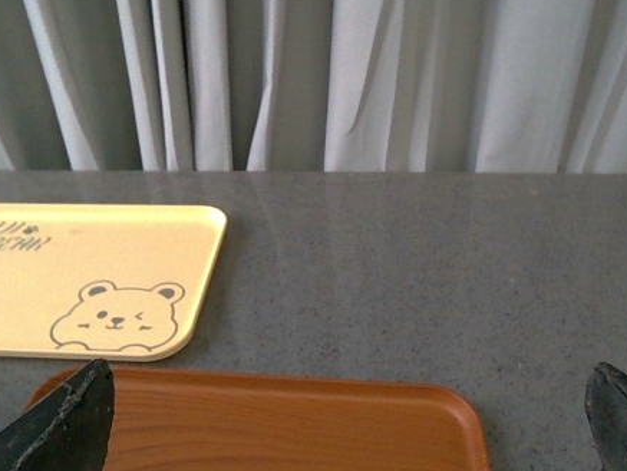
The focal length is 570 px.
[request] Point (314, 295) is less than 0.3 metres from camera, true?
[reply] no
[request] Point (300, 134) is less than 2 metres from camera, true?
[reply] yes
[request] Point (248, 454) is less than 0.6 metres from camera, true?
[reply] yes
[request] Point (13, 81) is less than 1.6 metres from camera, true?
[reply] yes
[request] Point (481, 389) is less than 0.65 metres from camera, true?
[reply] yes
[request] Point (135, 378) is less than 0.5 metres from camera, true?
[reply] yes
